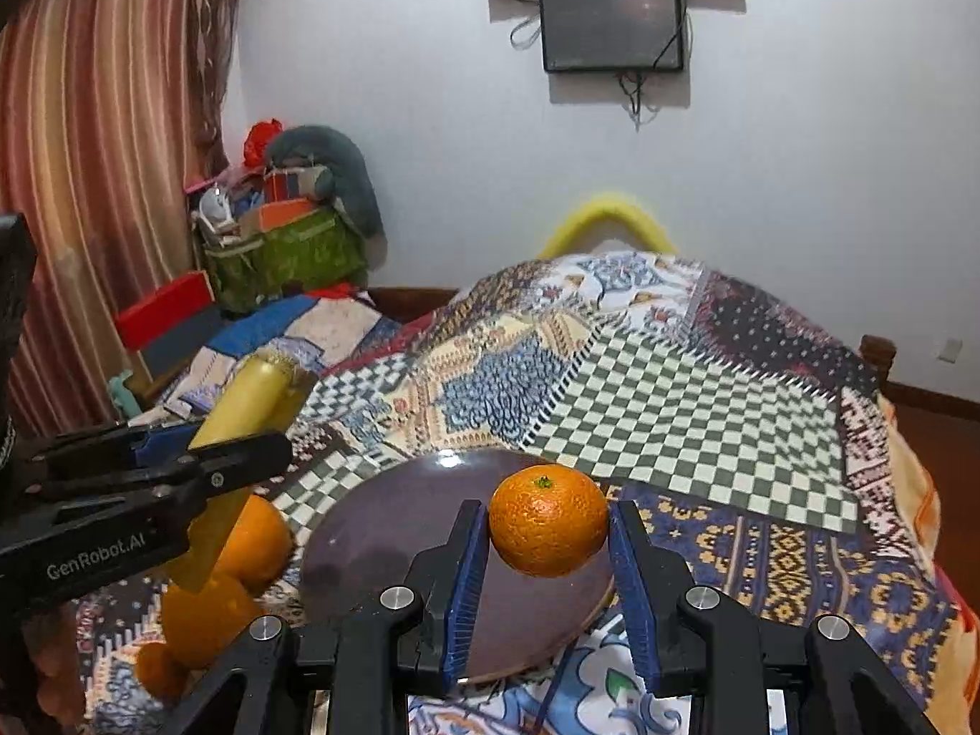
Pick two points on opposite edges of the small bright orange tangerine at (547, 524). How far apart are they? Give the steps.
Real span ~ 3.1 cm
Opposite edges: (547, 464), (547, 577)
Span in the image = 577 - 464 = 113 px
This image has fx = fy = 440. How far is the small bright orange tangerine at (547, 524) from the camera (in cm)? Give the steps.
Depth = focal length * real span / span in the image = 440 * 3.1 / 113 = 12.1 cm
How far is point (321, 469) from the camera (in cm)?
32.6
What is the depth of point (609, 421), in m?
0.368
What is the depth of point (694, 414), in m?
0.362
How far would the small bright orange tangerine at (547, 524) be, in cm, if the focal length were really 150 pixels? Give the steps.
Depth = focal length * real span / span in the image = 150 * 3.1 / 113 = 4.1 cm
